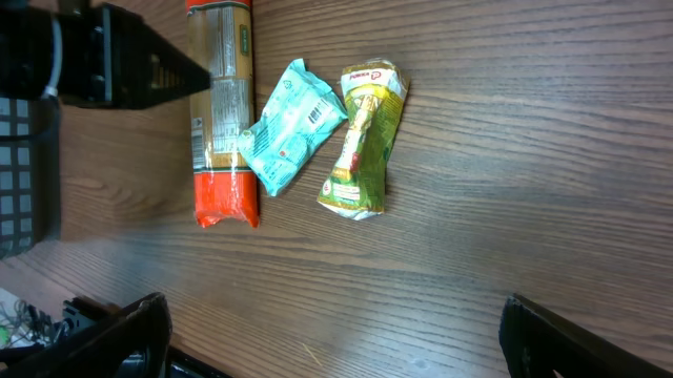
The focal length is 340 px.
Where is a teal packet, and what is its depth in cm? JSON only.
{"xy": [305, 111], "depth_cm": 33.9}
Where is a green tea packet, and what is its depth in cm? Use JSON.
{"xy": [374, 84], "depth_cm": 28.3}
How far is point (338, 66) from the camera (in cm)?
35.0
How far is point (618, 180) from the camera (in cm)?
25.7
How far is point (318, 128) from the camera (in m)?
0.336
